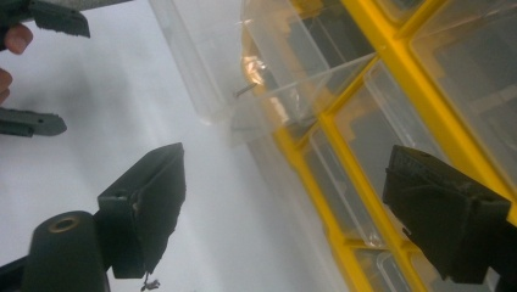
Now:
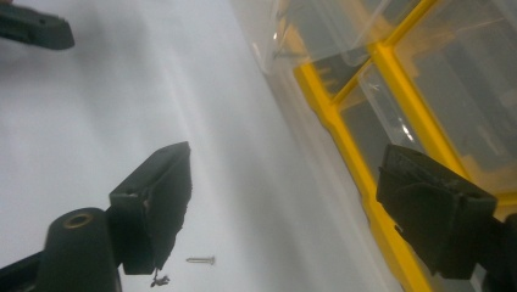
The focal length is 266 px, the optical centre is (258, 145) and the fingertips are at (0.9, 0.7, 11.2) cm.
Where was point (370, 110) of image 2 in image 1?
[321, 164]
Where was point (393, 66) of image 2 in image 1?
[333, 132]
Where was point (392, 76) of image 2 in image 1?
[333, 139]
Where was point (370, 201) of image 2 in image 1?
[330, 234]
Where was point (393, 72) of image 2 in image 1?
[334, 137]
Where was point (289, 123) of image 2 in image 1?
[260, 166]
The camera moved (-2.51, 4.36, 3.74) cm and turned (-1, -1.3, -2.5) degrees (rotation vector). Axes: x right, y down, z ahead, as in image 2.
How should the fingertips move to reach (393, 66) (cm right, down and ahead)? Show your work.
Match in image 1: (333, 132)
Lens distortion: small
Corrected for the turn = (333, 132) rotated by (1, 1.3, 2.5) degrees = (340, 131)
Parallax in y = 131 - 66 = 65 px
Pixels from centre = 131 - 145 = -14 px
Depth = (focal length × move down - pixels from centre × move ahead) / parallax = (266 × 4.36 - (-14) × 3.74) / 65 = (1159.76 - (-52.36)) / 65 = 1212.12 / 65 = 18.6 cm
Right of the camera = (x - centre x) × depth / focal length = (393 - 258) × 18.6 / 266 = 9.4 cm
Down from the camera = (y - centre y) × depth / focal length = (66 - 145) × 18.6 / 266 = -5.5 cm
From the fingertips = (right, down, depth) - fingertips = (9.4, -5.5, 18.6) - (0.9, 0.7, 11.2) = (8.5, -6.2, 7.4) cm
If I closed now, would that point be between the fingertips? no
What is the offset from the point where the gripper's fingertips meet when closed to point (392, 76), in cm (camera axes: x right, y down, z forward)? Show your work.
Match in image 1: (333, 139)
Lens distortion: small
Corrected for the turn = (333, 139) rotated by (1, 1.3, 2.5) degrees = (340, 138)
Parallax in y = 138 - 76 = 62 px
Pixels from centre = 138 - 145 = -7 px
Depth = (focal length × move down - pixels from centre × move ahead) / parallax = (266 × 4.36 - (-7) × 3.74) / 62 = (1159.76 - (-26.18)) / 62 = 1185.94 / 62 = 19.1 cm
Right of the camera = (x - centre x) × depth / focal length = (392 - 258) × 19.1 / 266 = 9.6 cm
Down from the camera = (y - centre y) × depth / focal length = (76 - 145) × 19.1 / 266 = -5.0 cm
From the fingertips = (right, down, depth) - fingertips = (9.6, -5.0, 19.1) - (0.9, 0.7, 11.2) = (8.7, -5.7, 7.9) cm
If I closed now, would that point be between the fingertips? no
